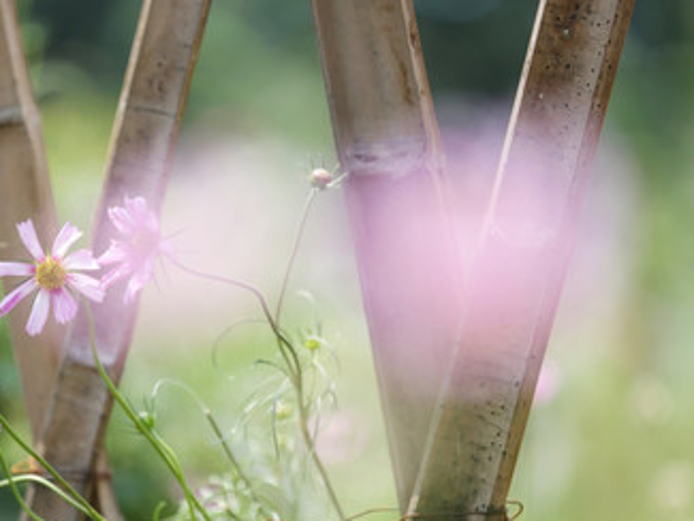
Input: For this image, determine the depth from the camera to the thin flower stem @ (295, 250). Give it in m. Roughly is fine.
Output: 0.97 m
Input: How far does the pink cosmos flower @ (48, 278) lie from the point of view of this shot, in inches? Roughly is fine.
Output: 38 in
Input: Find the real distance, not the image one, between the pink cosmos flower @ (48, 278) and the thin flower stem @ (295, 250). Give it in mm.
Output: 122 mm
